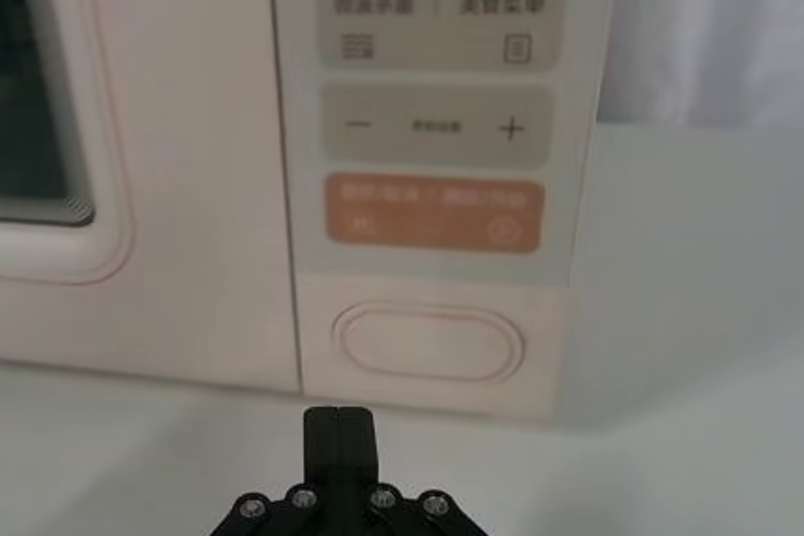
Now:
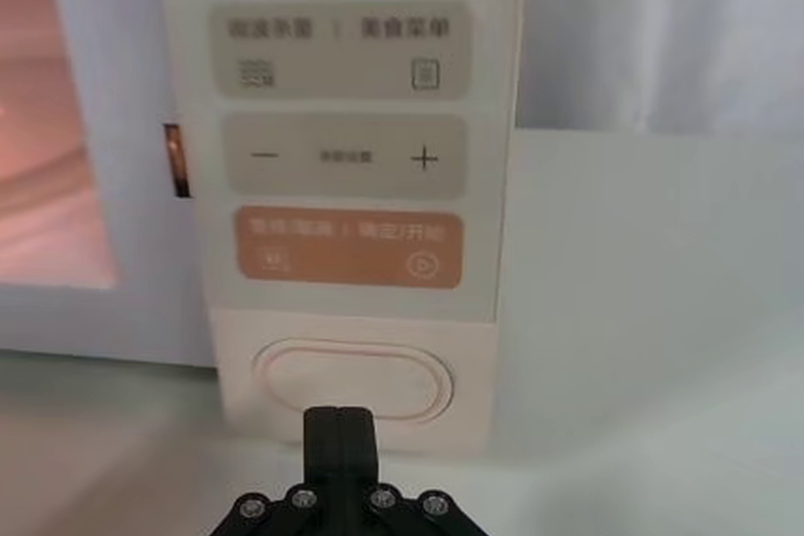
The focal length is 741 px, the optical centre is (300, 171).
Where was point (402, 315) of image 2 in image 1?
[479, 279]
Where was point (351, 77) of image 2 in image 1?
[447, 51]
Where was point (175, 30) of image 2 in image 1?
[283, 5]
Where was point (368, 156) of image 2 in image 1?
[457, 126]
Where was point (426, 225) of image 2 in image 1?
[508, 192]
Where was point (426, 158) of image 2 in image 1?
[513, 127]
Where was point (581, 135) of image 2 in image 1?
[623, 129]
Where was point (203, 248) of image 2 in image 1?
[293, 212]
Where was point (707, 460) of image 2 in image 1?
[759, 429]
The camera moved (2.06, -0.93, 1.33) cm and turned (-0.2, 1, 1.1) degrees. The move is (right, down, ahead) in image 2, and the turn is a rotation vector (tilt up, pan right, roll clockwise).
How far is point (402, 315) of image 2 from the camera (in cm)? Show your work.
In image 1: (479, 279)
Lens distortion: small
Corrected for the turn = (479, 279) rotated by (0.2, -1, -1.1) degrees = (467, 273)
Disparity in x = 467 − 402 = 65 px
Pixels from centre = 467 − 300 = 167 px
Depth = (focal length × move right − pixels from centre × move ahead) / disparity = (741 × 2.06 − 167 × 1.33) / 65 = (1526.46 − 222.11) / 65 = 1304.35 / 65 = 20.1 cm
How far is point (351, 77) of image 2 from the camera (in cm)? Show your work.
In image 1: (447, 51)
Lens distortion: small
Corrected for the turn = (447, 51) rotated by (0.2, -1, -1.1) degrees = (431, 46)
Disparity in x = 431 − 351 = 80 px
Pixels from centre = 431 − 300 = 131 px
Depth = (focal length × move right − pixels from centre × move ahead) / disparity = (741 × 2.06 − 131 × 1.33) / 80 = (1526.46 − 174.23) / 80 = 1352.23 / 80 = 16.9 cm
